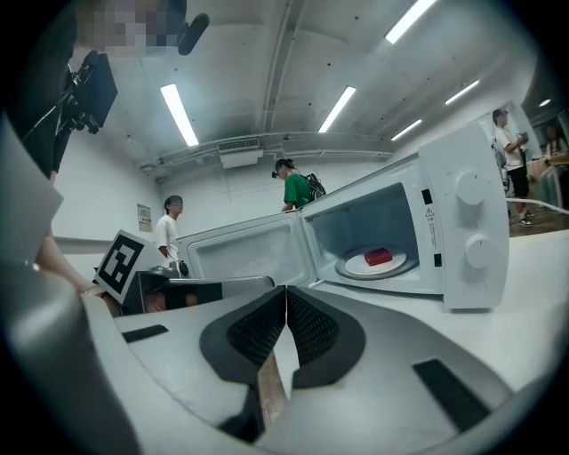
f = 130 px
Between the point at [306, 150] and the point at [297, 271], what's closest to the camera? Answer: The point at [297, 271], by the look of it.
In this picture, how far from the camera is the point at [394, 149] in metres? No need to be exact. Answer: Close to 4.2 m.
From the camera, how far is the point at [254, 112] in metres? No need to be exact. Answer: I'd estimate 2.3 m.
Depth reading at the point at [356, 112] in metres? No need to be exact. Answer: Around 2.9 m.
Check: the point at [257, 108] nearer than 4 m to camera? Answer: Yes
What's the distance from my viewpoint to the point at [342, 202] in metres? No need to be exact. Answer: Roughly 0.3 m.
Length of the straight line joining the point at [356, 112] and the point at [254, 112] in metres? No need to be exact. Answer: Estimated: 2.9 m.
